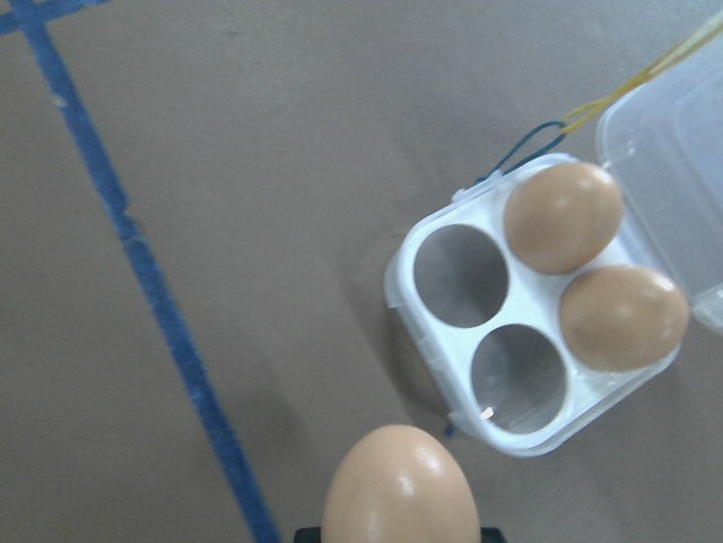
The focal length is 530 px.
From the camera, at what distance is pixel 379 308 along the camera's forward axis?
0.779 feet

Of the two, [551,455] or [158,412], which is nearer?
[158,412]

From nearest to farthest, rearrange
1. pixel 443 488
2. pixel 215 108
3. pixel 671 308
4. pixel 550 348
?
pixel 443 488
pixel 671 308
pixel 550 348
pixel 215 108

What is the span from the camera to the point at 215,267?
0.748 ft

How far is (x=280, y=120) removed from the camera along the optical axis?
24.8 cm

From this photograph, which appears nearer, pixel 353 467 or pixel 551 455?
pixel 353 467

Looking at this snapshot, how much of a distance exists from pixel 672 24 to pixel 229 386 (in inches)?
12.58

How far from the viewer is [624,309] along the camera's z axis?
7.94 inches

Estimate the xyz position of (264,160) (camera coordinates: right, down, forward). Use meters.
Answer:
(-0.045, -0.053, 0.243)

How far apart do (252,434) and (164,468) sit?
0.117ft

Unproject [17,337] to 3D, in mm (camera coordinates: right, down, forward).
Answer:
(-137, 25, 208)

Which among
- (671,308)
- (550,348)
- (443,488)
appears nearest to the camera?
(443,488)

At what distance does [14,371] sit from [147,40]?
0.157 metres

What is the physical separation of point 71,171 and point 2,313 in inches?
2.55

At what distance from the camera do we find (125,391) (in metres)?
0.211

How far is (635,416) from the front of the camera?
0.248 metres

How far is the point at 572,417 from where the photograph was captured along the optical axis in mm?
212

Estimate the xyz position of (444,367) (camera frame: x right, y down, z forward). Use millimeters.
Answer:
(32, 36, 206)

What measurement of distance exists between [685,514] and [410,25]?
0.273m

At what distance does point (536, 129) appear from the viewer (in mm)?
272

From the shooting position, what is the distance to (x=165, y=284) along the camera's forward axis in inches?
8.75

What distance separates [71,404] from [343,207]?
5.48 inches

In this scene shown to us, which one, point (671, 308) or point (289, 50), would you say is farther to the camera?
point (289, 50)
